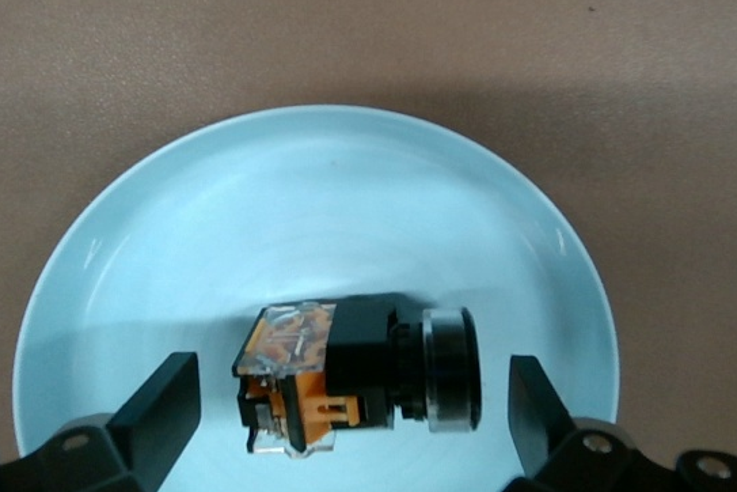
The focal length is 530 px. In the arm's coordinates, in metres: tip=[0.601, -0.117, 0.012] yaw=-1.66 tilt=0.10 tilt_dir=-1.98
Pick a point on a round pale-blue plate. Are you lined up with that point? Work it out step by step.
Round pale-blue plate: pixel (315, 192)
Going straight down, the gripper lands at: (354, 384)
Offset right in the image ≈ -0.010 m
Offset up in the image ≈ 0.059 m
Image right, in the arm's axes = (cos(yaw), sin(yaw)) = (cos(-1.66), sin(-1.66)) = (-0.089, -0.996)
Image up, in the arm's axes = (-sin(yaw), cos(yaw)) = (0.996, -0.089)
Move = offset right × image right + offset up × image up = -0.010 × (-0.089, -0.996) + 0.059 × (0.996, -0.089) = (0.060, 0.005) m
New position = tip + move = (0.601, -0.117) + (0.060, 0.005) = (0.661, -0.112) m
Length of the move = √(0.060² + 0.005²) = 0.060 m
Lined up (within 0.02 m)? 0.060 ≥ 0.02, so no
